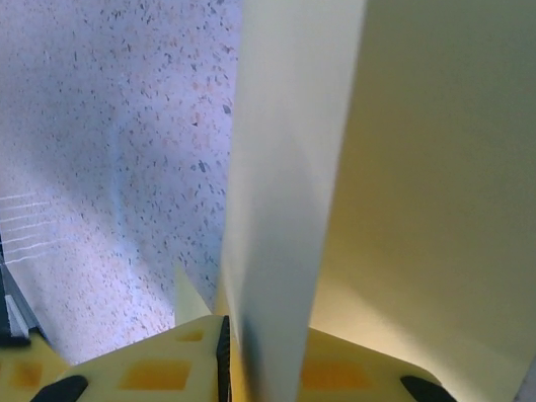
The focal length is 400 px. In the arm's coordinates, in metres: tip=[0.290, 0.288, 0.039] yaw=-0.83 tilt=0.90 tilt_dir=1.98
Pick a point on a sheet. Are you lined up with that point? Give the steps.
Sheet: pixel (437, 193)
Spot straight below the gripper: (326, 293)
Offset right in the image ≈ 0.029 m
Offset up in the image ≈ 0.033 m
Image right, in the arm's axes = (cos(yaw), sin(yaw)) = (cos(-0.83), sin(-0.83)) = (0.675, -0.738)
Image up, in the arm's axes = (-sin(yaw), cos(yaw)) = (0.738, 0.675)
Move = offset right · image right + offset up · image up = 0.029 · (0.675, -0.738) + 0.033 · (0.738, 0.675) = (0.044, 0.001) m
Target = tip + move = (0.290, 0.288) + (0.044, 0.001) = (0.334, 0.289) m
Distance to move = √(0.044² + 0.001²) = 0.044 m
Lined up (within 0.02 m)? 0.044 ≥ 0.02, so no
